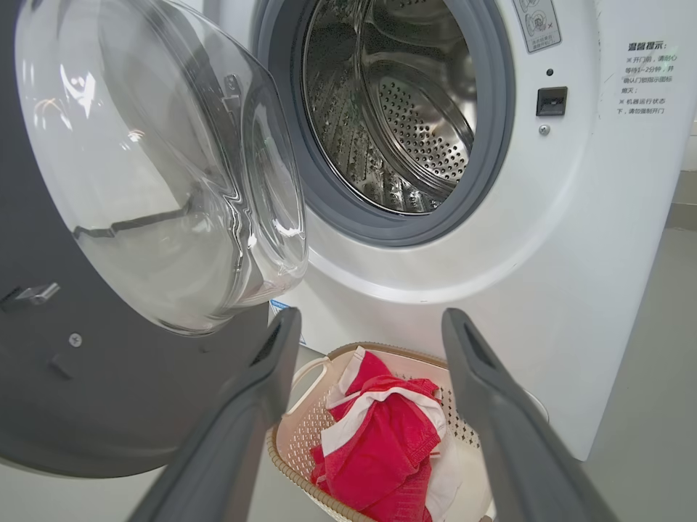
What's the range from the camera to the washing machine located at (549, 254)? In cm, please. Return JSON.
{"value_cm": 33.7}

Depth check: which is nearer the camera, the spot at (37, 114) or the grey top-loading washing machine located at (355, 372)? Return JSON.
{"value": null}

